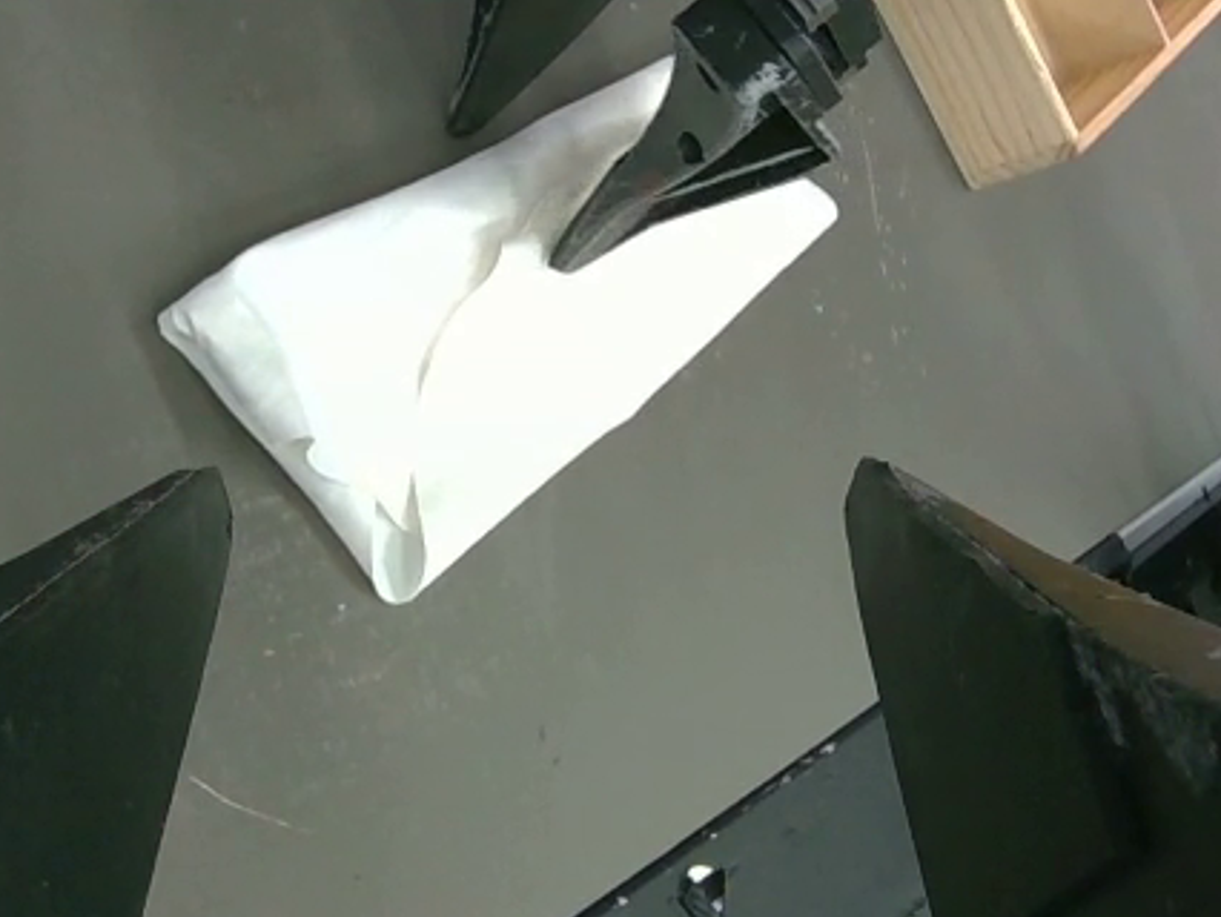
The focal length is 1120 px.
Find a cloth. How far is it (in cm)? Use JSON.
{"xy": [399, 345], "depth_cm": 29.5}
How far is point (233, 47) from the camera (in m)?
0.29
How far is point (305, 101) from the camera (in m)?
0.30
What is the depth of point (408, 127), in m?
0.32
